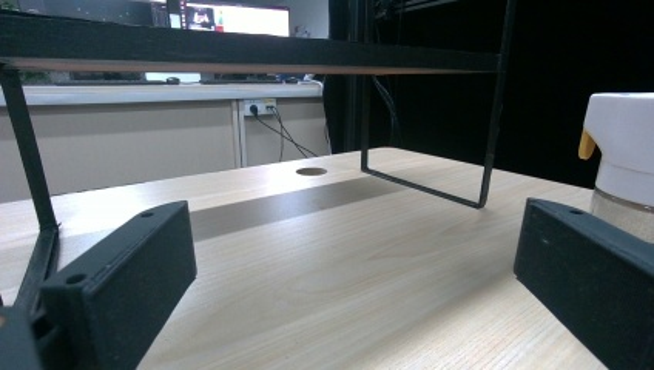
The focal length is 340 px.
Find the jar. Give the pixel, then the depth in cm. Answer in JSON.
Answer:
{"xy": [625, 154], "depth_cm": 17.5}

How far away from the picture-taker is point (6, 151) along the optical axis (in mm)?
1191

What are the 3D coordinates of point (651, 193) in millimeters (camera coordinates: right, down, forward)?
(164, 4, 168)

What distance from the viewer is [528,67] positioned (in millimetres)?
1044

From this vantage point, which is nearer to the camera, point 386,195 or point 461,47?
point 386,195

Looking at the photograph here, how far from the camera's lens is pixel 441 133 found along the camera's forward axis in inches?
52.76

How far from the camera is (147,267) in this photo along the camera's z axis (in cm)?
7.1

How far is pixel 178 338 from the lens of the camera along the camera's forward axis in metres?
0.193

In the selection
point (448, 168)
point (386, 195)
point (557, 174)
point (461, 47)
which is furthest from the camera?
point (461, 47)

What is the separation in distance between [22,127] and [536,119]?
1207 millimetres

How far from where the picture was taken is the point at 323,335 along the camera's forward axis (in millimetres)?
198

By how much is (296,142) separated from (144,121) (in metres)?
0.758

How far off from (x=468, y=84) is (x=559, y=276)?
128.9 centimetres

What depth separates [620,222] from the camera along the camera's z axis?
0.600ft

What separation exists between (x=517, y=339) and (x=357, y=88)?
147.6 cm

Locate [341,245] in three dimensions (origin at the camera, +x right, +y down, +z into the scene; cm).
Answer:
(1.3, 5.5, 30.4)

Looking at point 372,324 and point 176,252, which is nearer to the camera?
point 176,252

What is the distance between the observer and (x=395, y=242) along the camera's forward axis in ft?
1.021
